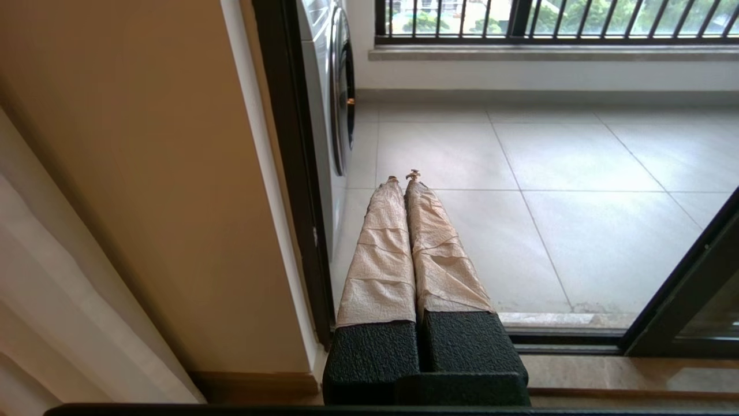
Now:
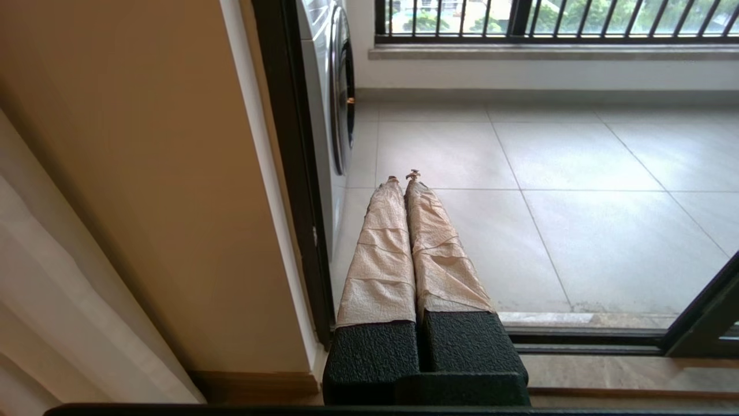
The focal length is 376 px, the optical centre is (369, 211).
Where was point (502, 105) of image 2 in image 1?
[501, 106]
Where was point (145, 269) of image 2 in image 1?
[145, 269]
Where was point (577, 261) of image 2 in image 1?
[577, 261]
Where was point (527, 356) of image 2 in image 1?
[528, 357]
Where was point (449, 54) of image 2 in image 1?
[449, 55]
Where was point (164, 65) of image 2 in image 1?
[165, 65]
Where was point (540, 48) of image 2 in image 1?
[539, 49]
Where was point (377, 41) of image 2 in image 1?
[378, 42]
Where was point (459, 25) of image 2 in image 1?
[459, 26]
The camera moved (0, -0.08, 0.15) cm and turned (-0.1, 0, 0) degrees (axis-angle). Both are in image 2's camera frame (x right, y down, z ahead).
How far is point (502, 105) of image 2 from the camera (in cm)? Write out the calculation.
Match in image 1: (501, 106)
Lens distortion: small
With the camera's turn undone = (501, 106) rotated by (0.1, 0, 0) degrees = (501, 105)
Parallax in x = 501 - 502 = -1 px, too small to triangulate
Estimated depth: about 209.1 cm
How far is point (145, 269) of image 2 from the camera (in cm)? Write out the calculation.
Match in image 1: (145, 269)
Lens distortion: small
With the camera's turn undone = (145, 269) rotated by (0.1, 0, 0) degrees = (145, 268)
Parallax in y = 268 - 269 = -1 px, too small to triangulate
Estimated depth: about 66.3 cm
